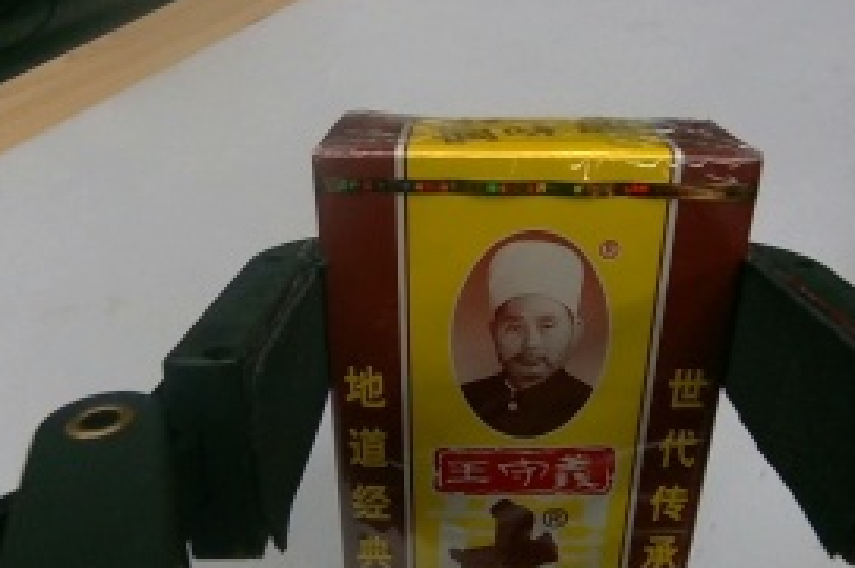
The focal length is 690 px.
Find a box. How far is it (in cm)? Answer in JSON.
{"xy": [537, 241], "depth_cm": 8.7}
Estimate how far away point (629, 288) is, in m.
0.089
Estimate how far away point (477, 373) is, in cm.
9.4
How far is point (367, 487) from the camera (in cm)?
10.0
